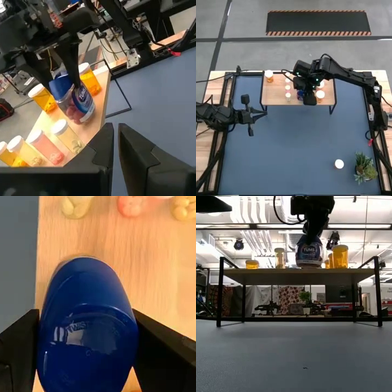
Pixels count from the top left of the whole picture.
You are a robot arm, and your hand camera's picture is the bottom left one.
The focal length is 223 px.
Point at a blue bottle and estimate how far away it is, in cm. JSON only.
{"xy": [85, 335], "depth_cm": 8.1}
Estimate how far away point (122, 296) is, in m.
0.09
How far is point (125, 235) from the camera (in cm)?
18.0
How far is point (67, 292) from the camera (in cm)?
9.0
